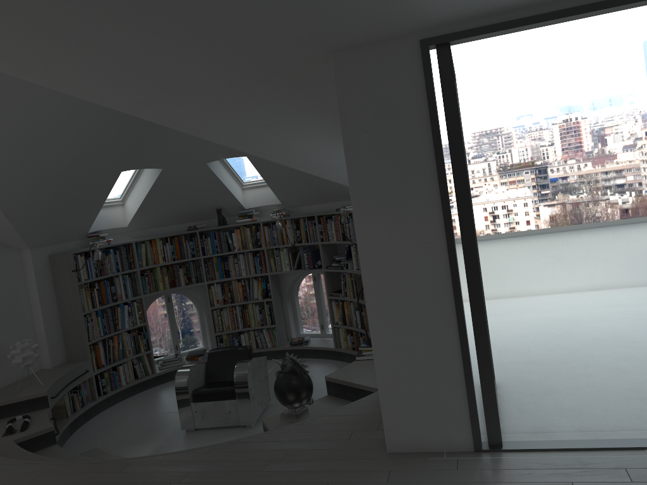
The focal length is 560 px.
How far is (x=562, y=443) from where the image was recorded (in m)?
3.21

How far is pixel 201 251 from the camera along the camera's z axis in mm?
8112

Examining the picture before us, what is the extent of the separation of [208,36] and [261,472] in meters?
2.60

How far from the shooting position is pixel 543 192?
1862 centimetres

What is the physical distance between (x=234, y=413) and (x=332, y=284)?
2.44 meters

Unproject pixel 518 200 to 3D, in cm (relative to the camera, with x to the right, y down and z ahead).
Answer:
(662, -86, 1902)

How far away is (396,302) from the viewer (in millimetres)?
3336

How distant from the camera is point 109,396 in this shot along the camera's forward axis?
7.19 meters

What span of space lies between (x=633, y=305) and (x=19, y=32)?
19.4 ft

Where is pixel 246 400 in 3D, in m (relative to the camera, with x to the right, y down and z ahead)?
(-0.80, 1.82, 5.84)

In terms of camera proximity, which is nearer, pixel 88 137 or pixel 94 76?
pixel 94 76

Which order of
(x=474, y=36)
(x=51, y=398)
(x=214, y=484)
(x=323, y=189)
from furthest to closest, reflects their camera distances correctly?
(x=323, y=189)
(x=51, y=398)
(x=214, y=484)
(x=474, y=36)

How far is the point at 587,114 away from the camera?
17.6m

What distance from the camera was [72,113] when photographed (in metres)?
4.99

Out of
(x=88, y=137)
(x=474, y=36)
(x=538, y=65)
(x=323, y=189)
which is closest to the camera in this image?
(x=474, y=36)

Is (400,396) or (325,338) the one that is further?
(325,338)

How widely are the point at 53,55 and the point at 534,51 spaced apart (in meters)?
17.8

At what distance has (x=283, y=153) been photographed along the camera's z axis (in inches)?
179

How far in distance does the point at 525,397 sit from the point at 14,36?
156 inches

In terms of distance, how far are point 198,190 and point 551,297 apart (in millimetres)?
4773

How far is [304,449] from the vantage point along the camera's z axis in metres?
3.65

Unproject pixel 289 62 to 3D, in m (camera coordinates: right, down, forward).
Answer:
(-0.20, -0.99, 3.39)

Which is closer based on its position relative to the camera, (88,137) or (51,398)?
(88,137)
